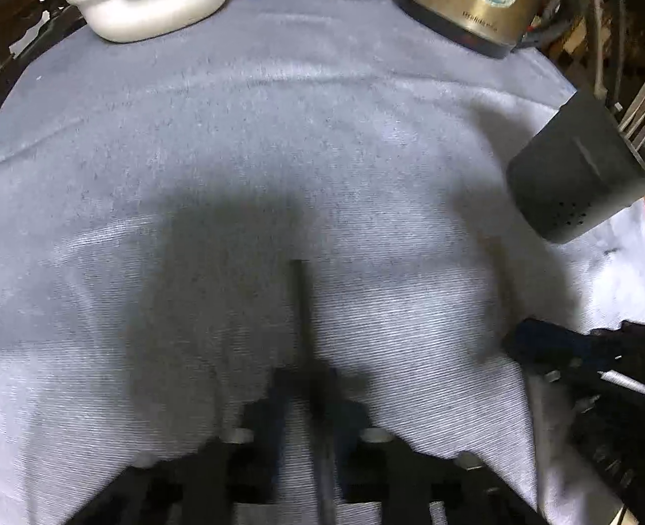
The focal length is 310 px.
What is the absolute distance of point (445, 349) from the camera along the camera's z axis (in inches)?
5.28

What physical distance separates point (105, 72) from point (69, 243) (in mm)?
173

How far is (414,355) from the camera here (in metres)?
0.131

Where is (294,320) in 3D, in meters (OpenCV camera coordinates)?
(-0.012, 0.024, 0.128)

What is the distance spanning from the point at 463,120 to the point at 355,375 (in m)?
0.197

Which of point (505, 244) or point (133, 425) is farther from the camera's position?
point (505, 244)

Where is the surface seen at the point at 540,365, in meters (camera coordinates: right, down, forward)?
(0.100, 0.043, 0.108)

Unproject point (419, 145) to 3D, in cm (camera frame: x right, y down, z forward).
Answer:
(6.2, -7.5, 17.8)

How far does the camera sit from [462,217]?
163 millimetres

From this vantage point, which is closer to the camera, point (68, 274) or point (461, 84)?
point (68, 274)

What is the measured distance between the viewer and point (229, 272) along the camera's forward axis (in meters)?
0.132

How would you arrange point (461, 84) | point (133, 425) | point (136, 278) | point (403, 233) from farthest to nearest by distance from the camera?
point (461, 84) > point (403, 233) > point (136, 278) > point (133, 425)

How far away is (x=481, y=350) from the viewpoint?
0.137 metres

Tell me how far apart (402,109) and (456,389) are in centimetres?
17.6

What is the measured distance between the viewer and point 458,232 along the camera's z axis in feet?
0.519

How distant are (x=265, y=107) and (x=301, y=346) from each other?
0.142 meters

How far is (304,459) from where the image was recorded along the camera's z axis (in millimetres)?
108

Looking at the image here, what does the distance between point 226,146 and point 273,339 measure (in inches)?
4.24

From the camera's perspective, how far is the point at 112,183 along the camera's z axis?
0.140 meters

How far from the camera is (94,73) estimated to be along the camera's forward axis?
0.580 ft

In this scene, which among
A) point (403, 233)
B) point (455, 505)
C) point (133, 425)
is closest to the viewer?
point (455, 505)

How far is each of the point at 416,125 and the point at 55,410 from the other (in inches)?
10.48

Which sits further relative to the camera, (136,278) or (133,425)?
(136,278)
